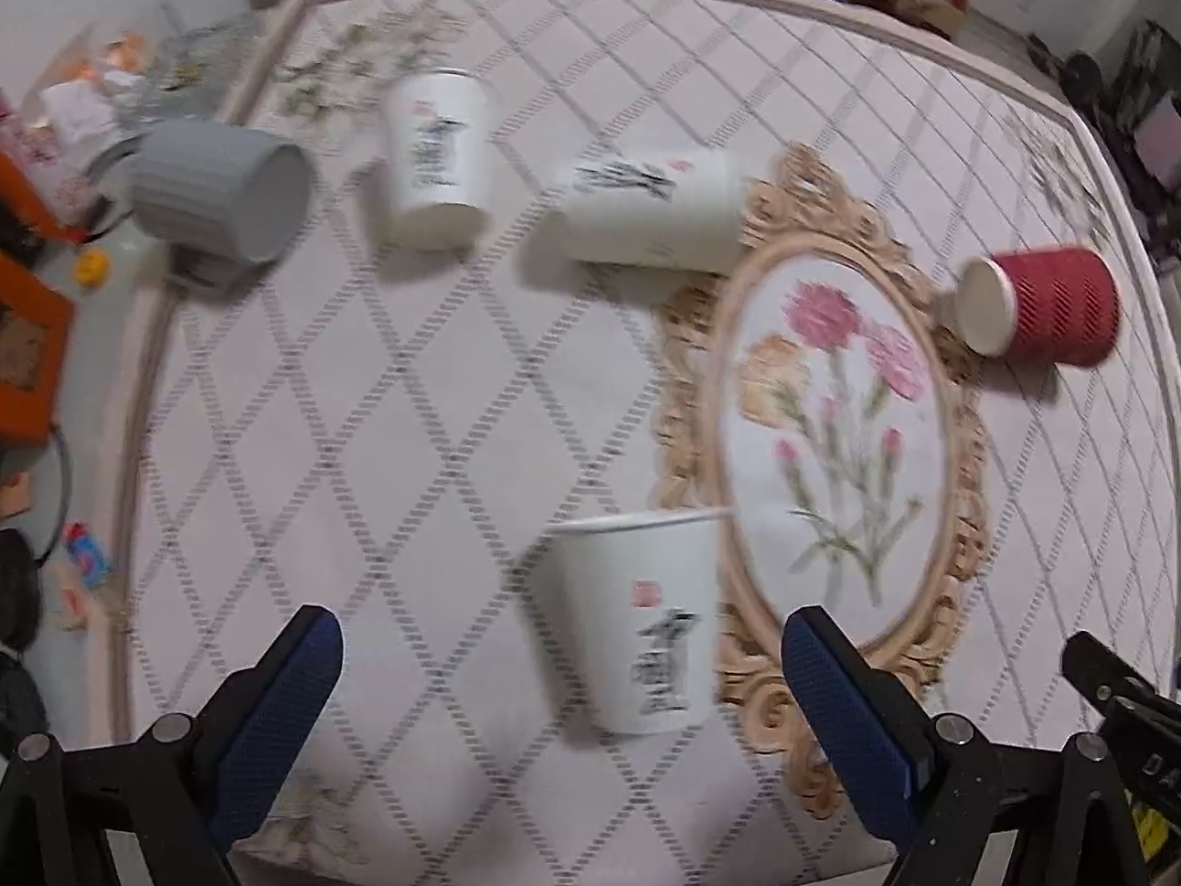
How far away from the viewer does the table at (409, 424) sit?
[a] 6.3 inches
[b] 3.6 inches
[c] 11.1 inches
c
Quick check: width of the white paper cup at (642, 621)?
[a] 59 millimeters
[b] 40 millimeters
a
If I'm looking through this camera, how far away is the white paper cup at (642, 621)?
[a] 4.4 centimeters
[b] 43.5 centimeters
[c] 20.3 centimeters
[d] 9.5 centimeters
c
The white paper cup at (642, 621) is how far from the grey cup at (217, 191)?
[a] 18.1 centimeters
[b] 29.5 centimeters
b
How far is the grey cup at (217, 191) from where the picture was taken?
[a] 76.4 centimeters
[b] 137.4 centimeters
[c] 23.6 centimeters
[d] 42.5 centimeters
c
